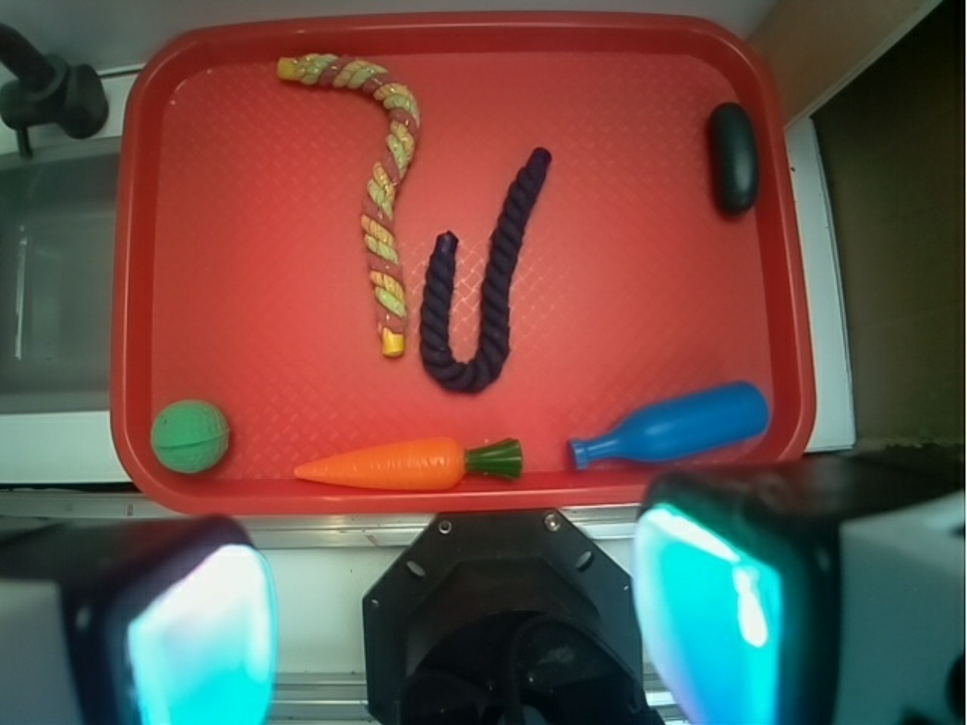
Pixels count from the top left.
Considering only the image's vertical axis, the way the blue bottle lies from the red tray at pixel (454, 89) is down.
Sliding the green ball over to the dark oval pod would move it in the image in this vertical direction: up.
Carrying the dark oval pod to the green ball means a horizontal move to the left in the frame.
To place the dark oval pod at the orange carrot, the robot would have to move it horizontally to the left in the image.
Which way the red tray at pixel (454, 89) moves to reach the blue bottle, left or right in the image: right.
